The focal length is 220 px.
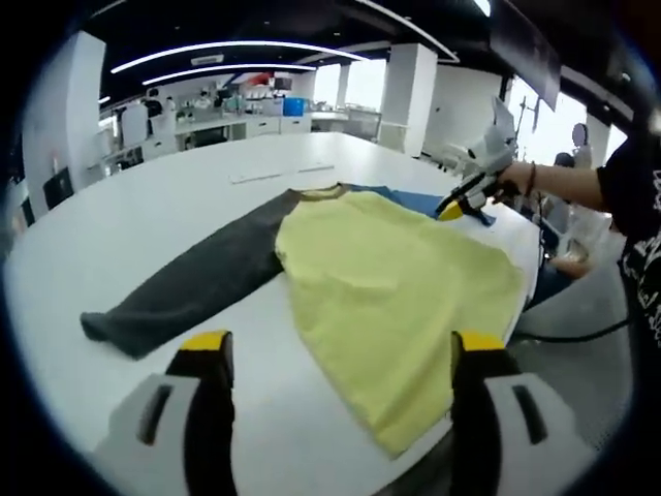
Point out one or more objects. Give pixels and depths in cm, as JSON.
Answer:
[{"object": "white table", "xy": [155, 217], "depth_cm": 32.3}, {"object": "garment", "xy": [382, 300], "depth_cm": 23.7}]

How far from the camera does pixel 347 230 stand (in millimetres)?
340

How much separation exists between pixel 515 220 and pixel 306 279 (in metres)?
0.64

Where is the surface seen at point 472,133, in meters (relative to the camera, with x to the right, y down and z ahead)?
(2.966, -2.439, 3.735)

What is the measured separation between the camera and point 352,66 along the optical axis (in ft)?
16.11

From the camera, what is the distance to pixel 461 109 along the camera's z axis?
3.70 meters

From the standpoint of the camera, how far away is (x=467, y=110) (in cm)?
358.8

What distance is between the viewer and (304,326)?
0.20 m

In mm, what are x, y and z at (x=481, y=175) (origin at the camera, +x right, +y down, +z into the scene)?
(269, -129, 333)

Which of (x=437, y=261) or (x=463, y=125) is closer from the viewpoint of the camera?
(x=437, y=261)

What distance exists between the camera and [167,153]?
1563 millimetres

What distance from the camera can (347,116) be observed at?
2.67 meters

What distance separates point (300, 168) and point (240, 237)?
343 millimetres

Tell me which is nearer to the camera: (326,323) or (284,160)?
(326,323)

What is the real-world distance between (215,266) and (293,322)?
131 millimetres

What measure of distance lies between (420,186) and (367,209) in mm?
274

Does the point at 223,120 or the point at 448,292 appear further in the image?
the point at 223,120

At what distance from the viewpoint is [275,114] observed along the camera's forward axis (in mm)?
2543
